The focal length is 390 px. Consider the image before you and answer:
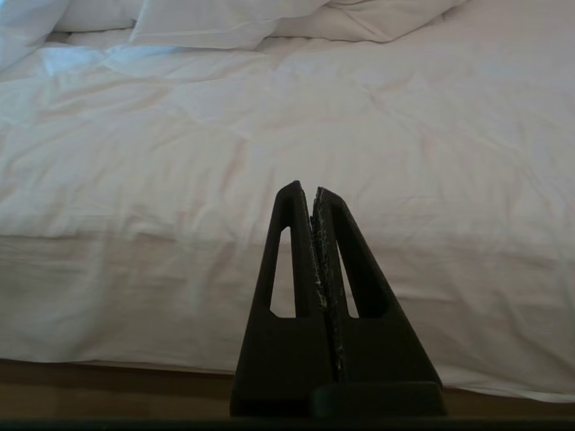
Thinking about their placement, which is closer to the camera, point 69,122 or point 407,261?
point 407,261

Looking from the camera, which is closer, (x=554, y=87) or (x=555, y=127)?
(x=555, y=127)

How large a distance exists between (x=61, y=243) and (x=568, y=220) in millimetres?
503

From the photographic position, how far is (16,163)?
0.43m

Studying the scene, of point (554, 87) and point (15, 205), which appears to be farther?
point (554, 87)

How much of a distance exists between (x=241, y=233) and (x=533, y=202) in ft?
0.93

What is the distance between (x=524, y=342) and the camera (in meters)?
0.40

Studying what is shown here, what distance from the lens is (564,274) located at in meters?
0.36

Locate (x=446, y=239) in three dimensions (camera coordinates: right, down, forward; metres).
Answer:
(0.148, 0.023, 0.364)

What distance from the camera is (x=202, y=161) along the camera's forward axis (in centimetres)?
42.1

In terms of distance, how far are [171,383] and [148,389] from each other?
0.181 ft

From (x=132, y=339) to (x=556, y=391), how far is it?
1.658 ft

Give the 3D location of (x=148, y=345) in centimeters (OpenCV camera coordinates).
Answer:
(-17.5, 16.2, 47.9)

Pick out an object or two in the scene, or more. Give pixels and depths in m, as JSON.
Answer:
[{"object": "brown base plinth", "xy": [49, 378], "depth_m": 0.793}]

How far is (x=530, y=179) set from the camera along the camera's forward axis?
388 mm

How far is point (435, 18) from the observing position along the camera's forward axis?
751 mm

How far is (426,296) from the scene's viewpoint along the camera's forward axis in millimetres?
384

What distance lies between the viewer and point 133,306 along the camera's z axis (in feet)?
1.45
